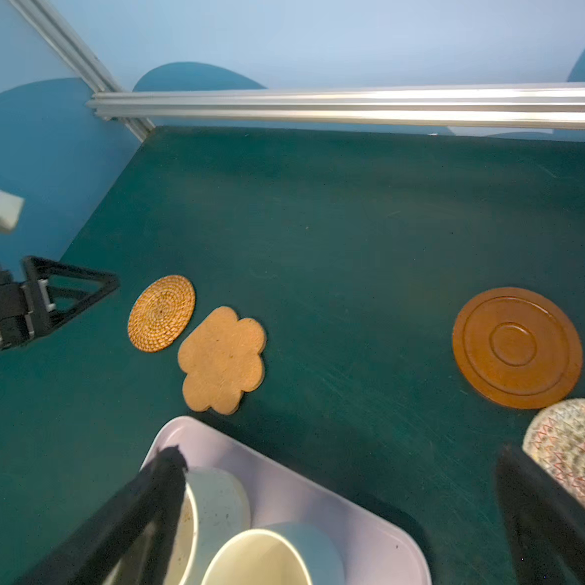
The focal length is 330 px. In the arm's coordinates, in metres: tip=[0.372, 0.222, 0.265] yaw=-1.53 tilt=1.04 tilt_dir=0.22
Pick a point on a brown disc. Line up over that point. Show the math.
Brown disc: pixel (516, 341)
Where the gripper would land: (407, 479)
Offset right in the image ≈ 0.117 m
Offset up in the image ≈ 0.106 m
Image right, in the arm's axes = (cos(yaw), sin(yaw)) = (cos(-1.53), sin(-1.53)) = (0.041, -0.999)
Image up, in the arm's axes = (-sin(yaw), cos(yaw)) = (0.999, 0.041)
Move = offset right × image right + offset up × image up = 0.117 × (0.041, -0.999) + 0.106 × (0.999, 0.041) = (0.111, -0.113) m
Target = tip + move = (0.372, 0.222) + (0.111, -0.113) = (0.483, 0.109) m
Distance to move = √(0.111² + (-0.113)²) = 0.158 m
Lined up already (within 0.02 m)? 0.158 ≥ 0.02, so no
